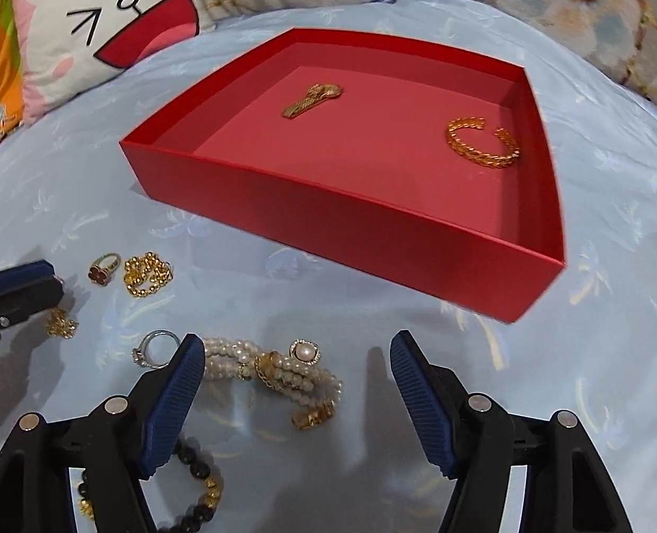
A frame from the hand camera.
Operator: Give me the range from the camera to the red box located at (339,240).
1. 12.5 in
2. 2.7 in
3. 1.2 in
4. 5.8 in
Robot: 4.
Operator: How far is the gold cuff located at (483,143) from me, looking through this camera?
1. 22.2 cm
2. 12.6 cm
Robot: 1.
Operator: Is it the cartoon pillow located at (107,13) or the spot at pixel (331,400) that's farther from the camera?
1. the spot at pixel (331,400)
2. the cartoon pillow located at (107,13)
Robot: 2.
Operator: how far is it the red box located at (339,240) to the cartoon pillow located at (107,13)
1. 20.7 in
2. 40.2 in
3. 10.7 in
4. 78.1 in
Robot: 1.
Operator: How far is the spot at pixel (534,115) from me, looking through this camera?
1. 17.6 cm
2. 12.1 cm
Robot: 1.
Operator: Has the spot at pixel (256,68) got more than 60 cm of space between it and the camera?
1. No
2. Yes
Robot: 1.
